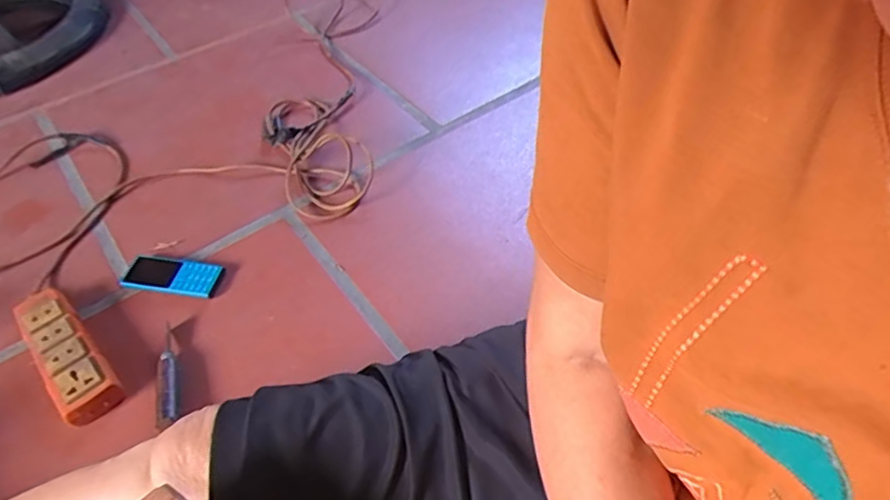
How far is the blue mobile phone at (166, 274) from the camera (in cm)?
78.2
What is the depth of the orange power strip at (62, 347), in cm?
70.2
